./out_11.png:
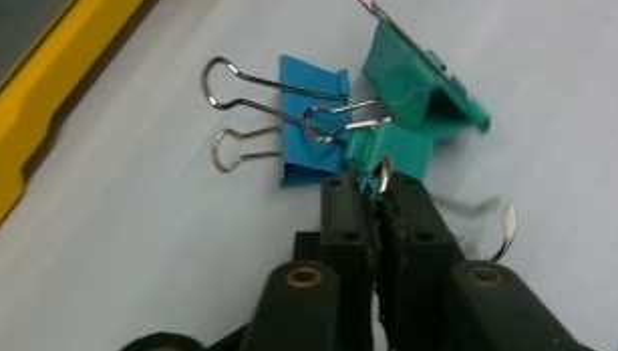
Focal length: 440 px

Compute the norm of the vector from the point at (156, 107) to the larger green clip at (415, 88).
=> 10.9 centimeters
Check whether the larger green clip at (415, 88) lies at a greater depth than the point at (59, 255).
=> Nope
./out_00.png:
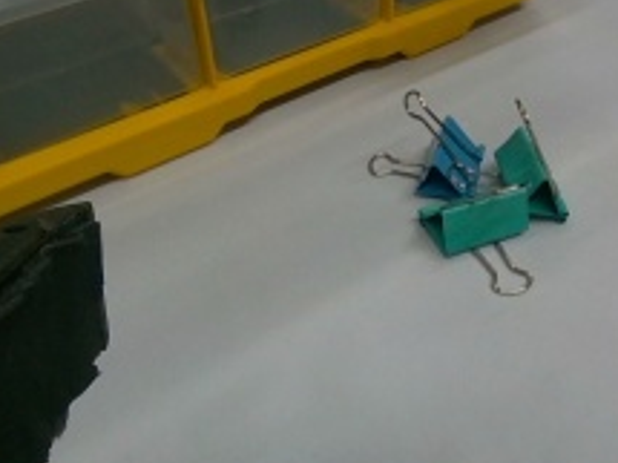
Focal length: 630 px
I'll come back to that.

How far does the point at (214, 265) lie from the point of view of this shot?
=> 27.3 centimeters
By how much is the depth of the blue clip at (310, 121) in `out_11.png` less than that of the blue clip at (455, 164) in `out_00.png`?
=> 14.5 centimeters
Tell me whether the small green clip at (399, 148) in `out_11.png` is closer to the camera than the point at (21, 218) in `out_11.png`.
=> Yep
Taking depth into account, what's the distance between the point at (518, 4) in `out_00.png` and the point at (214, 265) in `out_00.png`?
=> 31.1 centimeters
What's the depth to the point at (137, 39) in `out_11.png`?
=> 20.3 centimeters
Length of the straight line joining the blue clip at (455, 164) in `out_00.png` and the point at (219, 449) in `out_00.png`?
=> 16.3 centimeters
